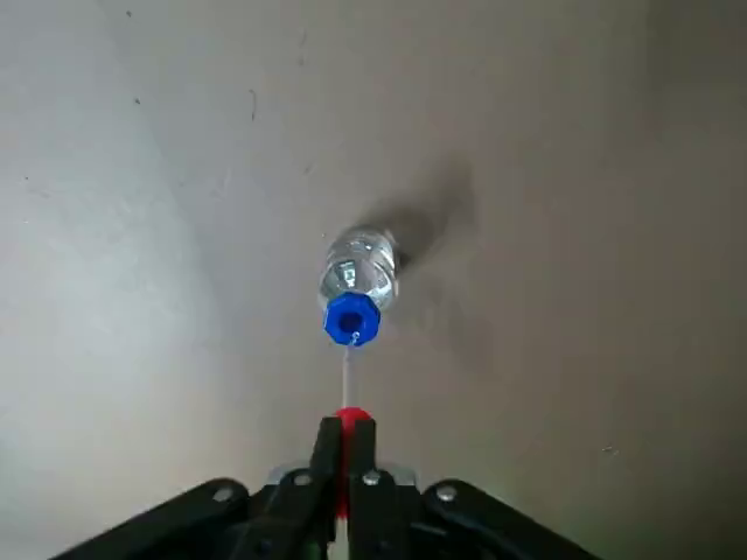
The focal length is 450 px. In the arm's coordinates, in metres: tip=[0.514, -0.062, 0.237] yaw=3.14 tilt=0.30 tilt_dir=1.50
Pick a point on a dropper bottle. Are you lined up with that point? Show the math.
Dropper bottle: at (358, 273)
Going straight down, the gripper lands at: (369, 247)
Error right in the image ≈ -0.006 m
Error up in the image ≈ -0.008 m
Image right, in the arm's axes = (cos(yaw), sin(yaw)) = (cos(3.14), sin(3.14)) = (-1.000, 0.002)
Image up, in the arm's axes = (-sin(yaw), cos(yaw)) = (-0.002, -1.000)
Move = error right * image right + error up * image up = -0.006 * (-1.000, 0.002) + (-0.008) * (-0.002, -1.000) = (0.006, 0.008) m
Target = tip + move = (0.514, -0.062) + (0.006, 0.008) = (0.520, -0.054) m
Length of the move = sqrt(0.006^2 + 0.008^2) = 0.010 m
Lined up (within 0.02 m)? 0.010 < 0.02, so yes
